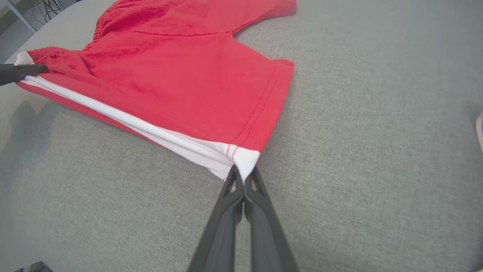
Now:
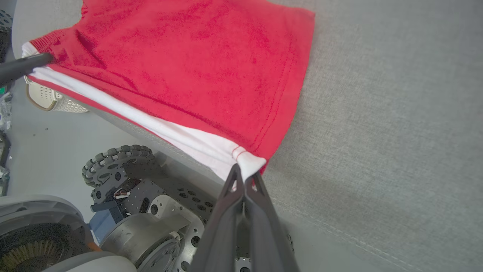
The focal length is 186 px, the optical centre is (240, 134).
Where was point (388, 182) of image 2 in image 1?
out of view
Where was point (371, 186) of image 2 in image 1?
out of view
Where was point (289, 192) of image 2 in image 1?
out of view
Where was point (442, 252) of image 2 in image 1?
out of view
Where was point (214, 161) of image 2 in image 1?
moved
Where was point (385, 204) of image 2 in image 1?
out of view
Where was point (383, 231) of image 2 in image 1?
out of view
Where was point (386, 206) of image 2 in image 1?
out of view
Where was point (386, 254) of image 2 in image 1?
out of view
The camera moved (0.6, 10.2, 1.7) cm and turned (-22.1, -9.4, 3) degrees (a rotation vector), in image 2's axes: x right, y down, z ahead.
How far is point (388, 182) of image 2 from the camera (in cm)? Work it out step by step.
Match in image 1: out of view, so can't triangulate
Depth by eye ≈ 11.5 cm
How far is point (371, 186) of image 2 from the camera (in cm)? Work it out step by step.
Match in image 1: out of view, so can't triangulate
Depth by eye ≈ 11.8 cm
